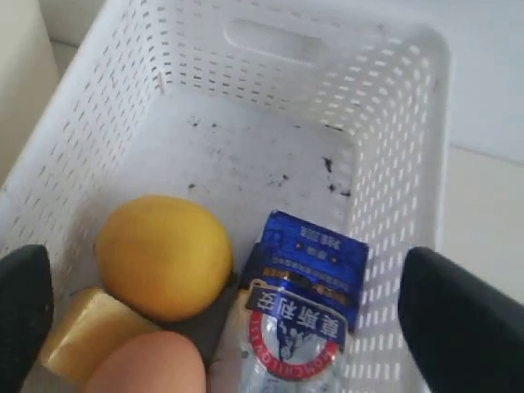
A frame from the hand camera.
Query: Tapping the lemon on its right edge sends it which way, away from the centre or toward the centre of the image?
[1] away from the centre
[2] toward the centre
Result: 1
Query: Should the camera swing right or left to bring the cheese block near column 83, row 328 toward the centre of the view?
[1] right
[2] left
Result: 2
Query: Sweeping your eyes across from the left edge, would the lemon be seen after or before the midpoint?
[1] after
[2] before
Result: 2
